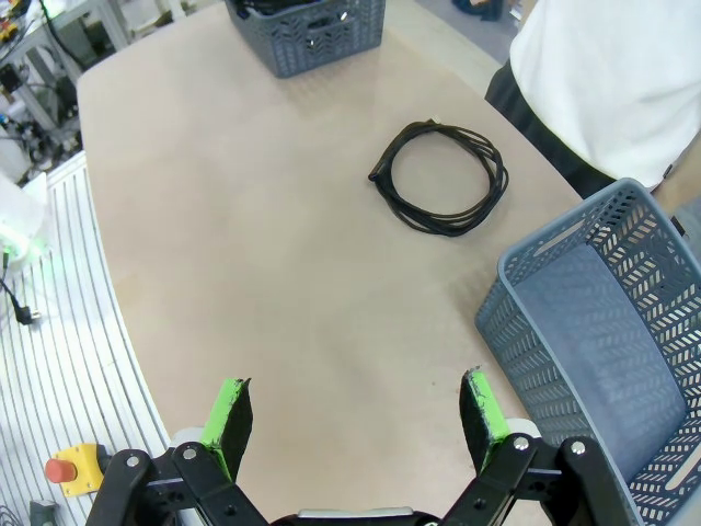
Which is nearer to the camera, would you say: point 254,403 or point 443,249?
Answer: point 254,403
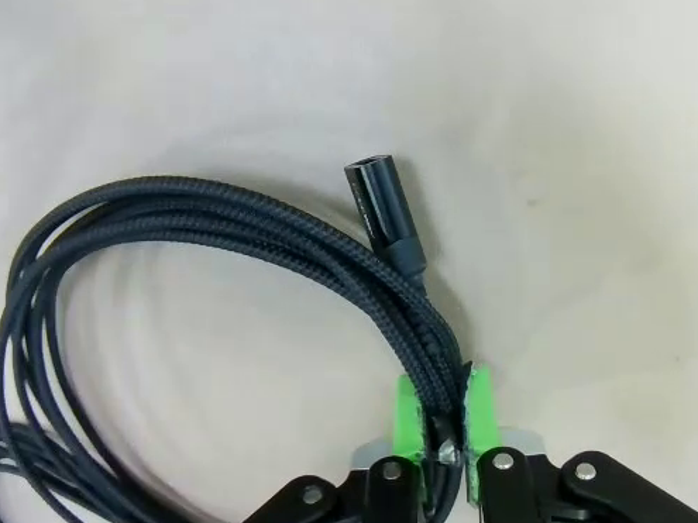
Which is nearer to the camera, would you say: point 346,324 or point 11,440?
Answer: point 346,324
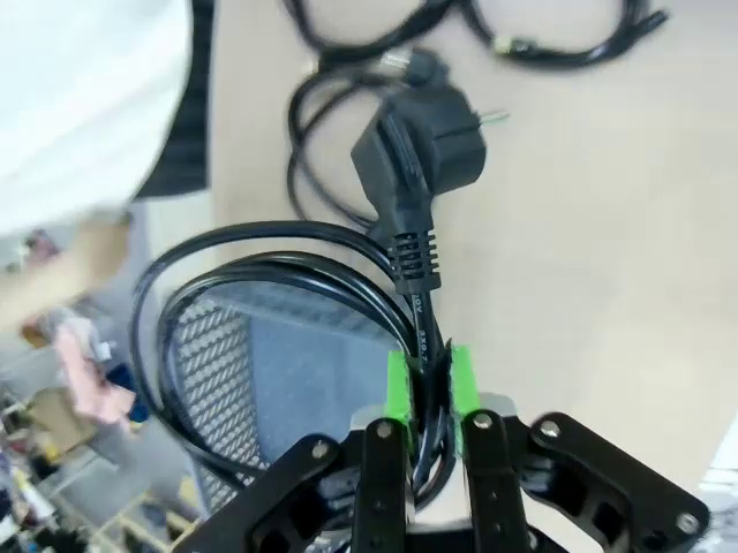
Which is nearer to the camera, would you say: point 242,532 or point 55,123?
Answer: point 242,532
